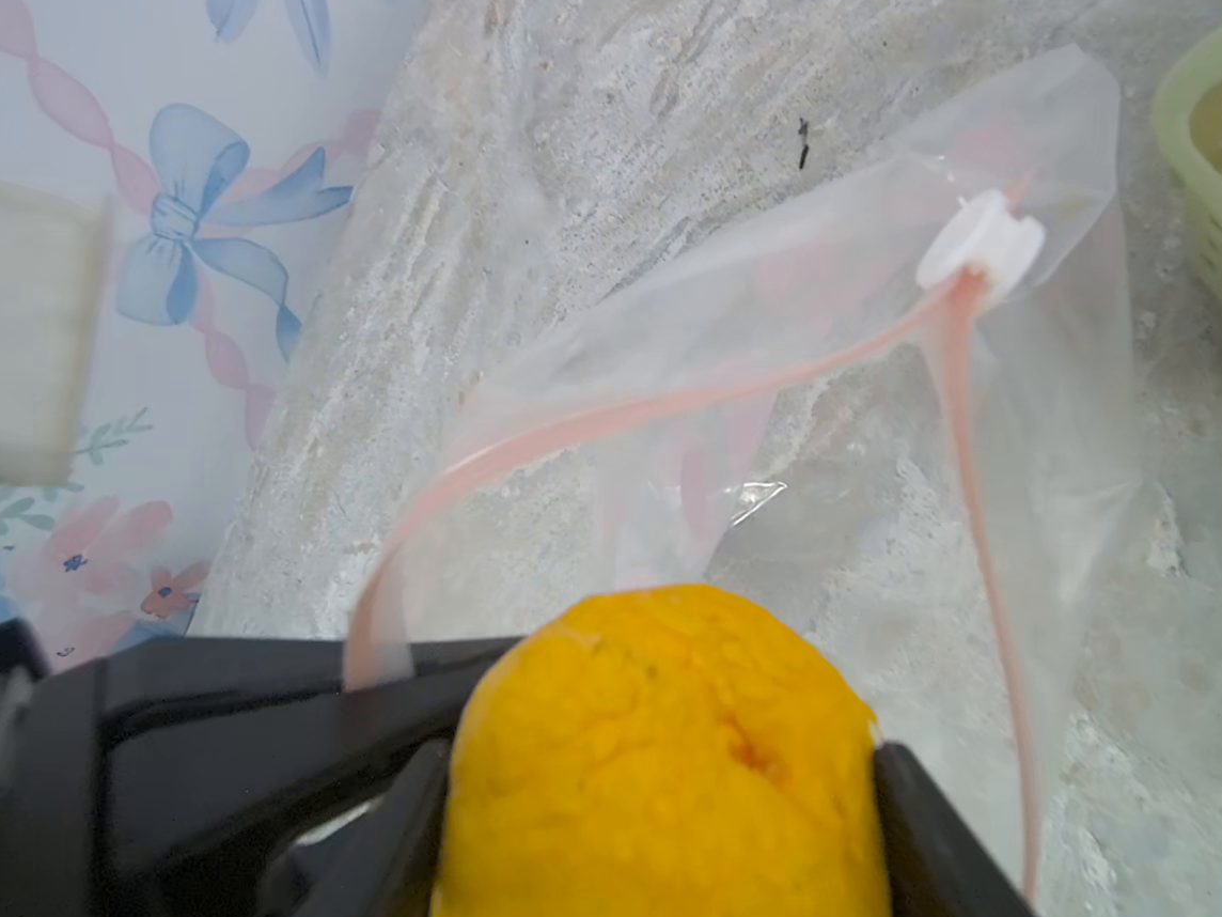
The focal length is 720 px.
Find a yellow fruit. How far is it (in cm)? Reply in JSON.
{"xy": [663, 872], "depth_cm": 6.9}
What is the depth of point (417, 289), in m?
0.445
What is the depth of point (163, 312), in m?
0.505
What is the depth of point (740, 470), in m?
0.303
